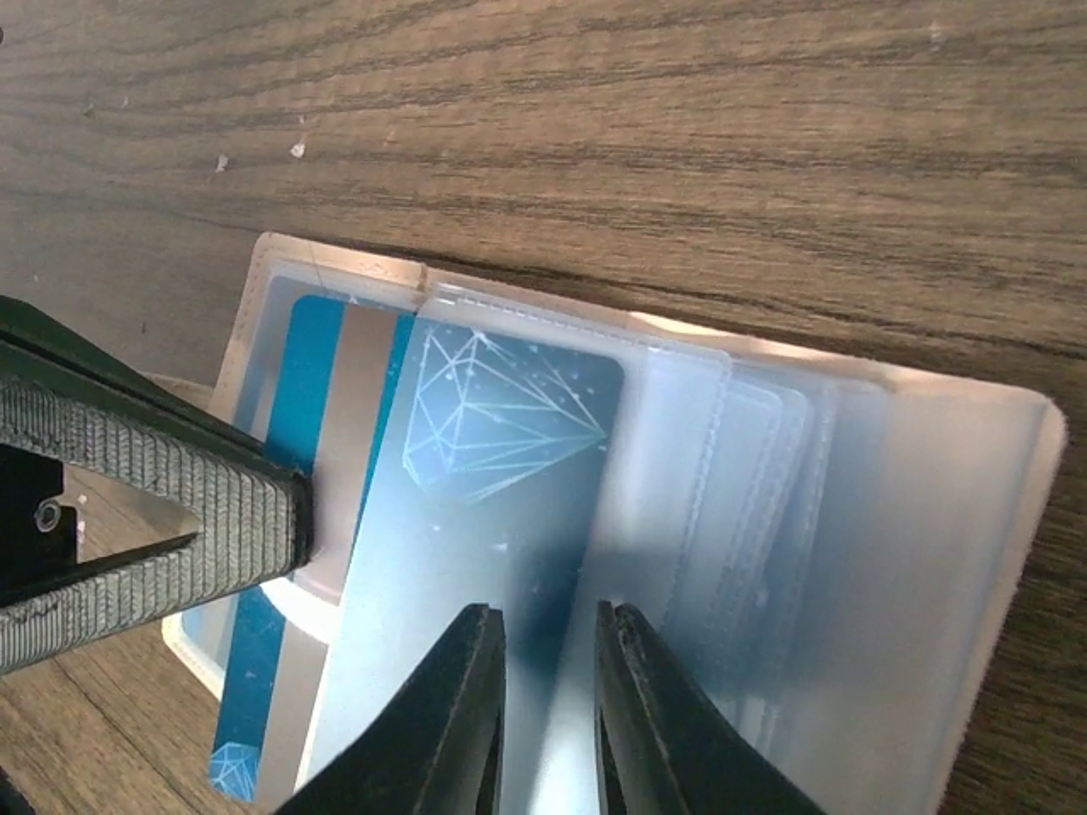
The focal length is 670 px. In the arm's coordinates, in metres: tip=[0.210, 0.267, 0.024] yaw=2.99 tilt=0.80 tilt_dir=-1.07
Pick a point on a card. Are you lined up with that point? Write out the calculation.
Card: pixel (484, 484)
Going straight down, the gripper lands at: (566, 642)
Error right in the image ≈ -0.012 m
Error up in the image ≈ 0.024 m
Image right, in the arm's axes = (cos(yaw), sin(yaw)) = (cos(2.99), sin(2.99)) = (-0.989, 0.151)
Image up, in the arm's axes = (-sin(yaw), cos(yaw)) = (-0.151, -0.989)
Move = error right × image right + error up × image up = -0.012 × (-0.989, 0.151) + 0.024 × (-0.151, -0.989) = (0.008, -0.026) m
New position = tip + move = (0.210, 0.267) + (0.008, -0.026) = (0.218, 0.241) m
Distance to move = √(0.008² + (-0.026)²) = 0.027 m
Lined up (within 0.02 m)? 0.027 ≥ 0.02, so no
